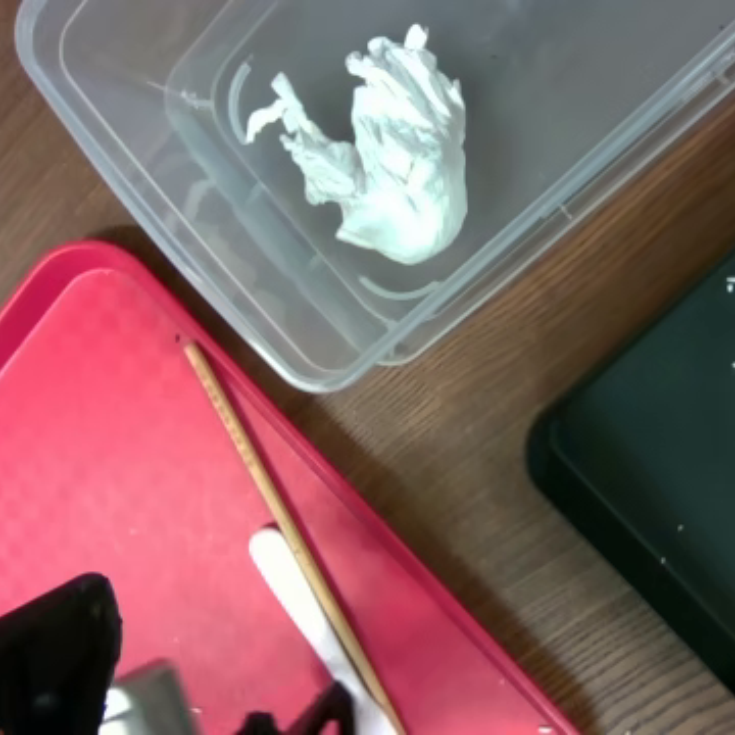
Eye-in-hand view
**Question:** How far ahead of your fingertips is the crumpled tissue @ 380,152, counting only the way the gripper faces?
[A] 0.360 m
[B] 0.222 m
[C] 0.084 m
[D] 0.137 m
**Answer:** B

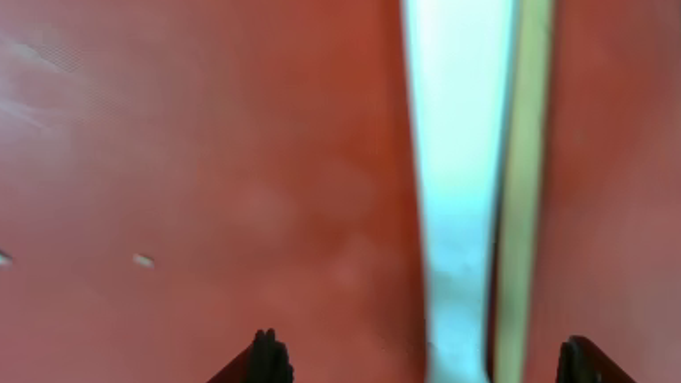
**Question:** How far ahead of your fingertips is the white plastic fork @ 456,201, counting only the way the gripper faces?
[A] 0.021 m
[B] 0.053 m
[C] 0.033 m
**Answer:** C

